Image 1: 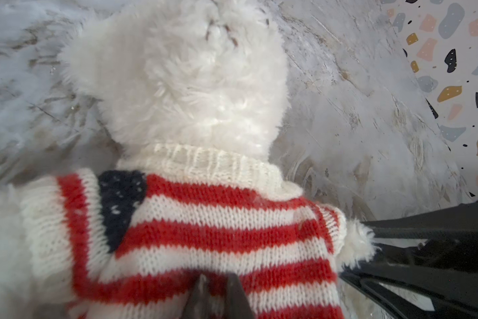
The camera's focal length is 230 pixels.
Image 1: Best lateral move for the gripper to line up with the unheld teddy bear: left.
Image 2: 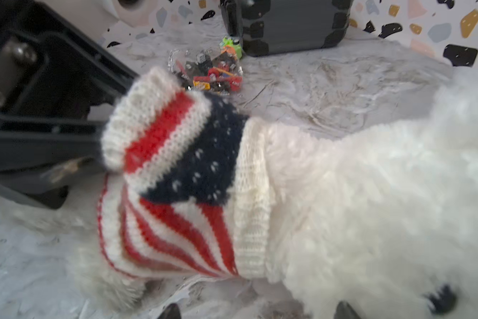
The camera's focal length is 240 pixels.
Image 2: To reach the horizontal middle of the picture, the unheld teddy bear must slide left.
